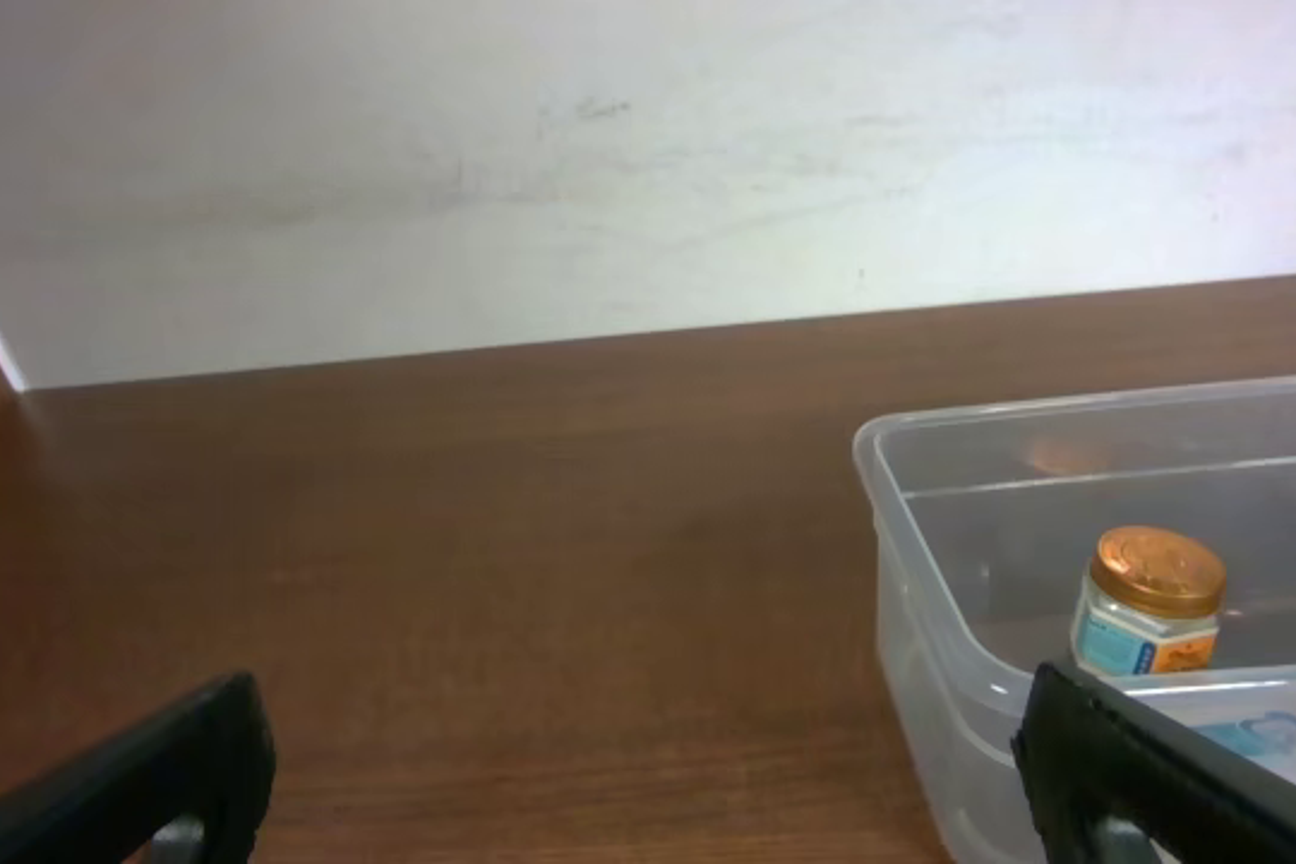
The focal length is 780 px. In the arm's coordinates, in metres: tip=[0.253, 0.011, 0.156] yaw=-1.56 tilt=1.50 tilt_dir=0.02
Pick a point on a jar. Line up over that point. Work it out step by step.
Jar: pixel (1155, 579)
Going straight down, the gripper lands: below the picture
Gap right in the picture ≈ 0.162 m
Gap up in the picture ≈ 0.138 m
Picture right, in the arm's axes = (cos(yaw), sin(yaw)) = (cos(-1.56), sin(-1.56)) = (0.011, -1.000)
Picture up, in the arm's axes = (-sin(yaw), cos(yaw)) = (1.000, 0.011)
Move = gap right × picture right + gap up × picture up = 0.162 × (0.011, -1.000) + 0.138 × (1.000, 0.011) = (0.140, -0.160) m
New position = tip + move = (0.253, 0.011) + (0.140, -0.160) = (0.393, -0.149) m
Length of the move = √(0.140² + (-0.160)²) = 0.213 m
Lined up before the move (within 0.02 m)? 0.213 ≥ 0.02, so no
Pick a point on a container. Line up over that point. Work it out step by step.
Container: pixel (1266, 466)
Going straight down, the gripper lands: below the picture
Gap right in the picture ≈ 0.222 m
Gap up in the picture ≈ 0.181 m
Picture right, in the arm's axes = (cos(yaw), sin(yaw)) = (cos(-1.56), sin(-1.56)) = (0.011, -1.000)
Picture up, in the arm's axes = (-sin(yaw), cos(yaw)) = (1.000, 0.011)
Move = gap right × picture right + gap up × picture up = 0.222 × (0.011, -1.000) + 0.181 × (1.000, 0.011) = (0.183, -0.220) m
New position = tip + move = (0.253, 0.011) + (0.183, -0.220) = (0.436, -0.209) m
Length of the move = √(0.183² + (-0.220)²) = 0.286 m
Lined up before the move (within 0.02 m)? 0.286 ≥ 0.02, so no
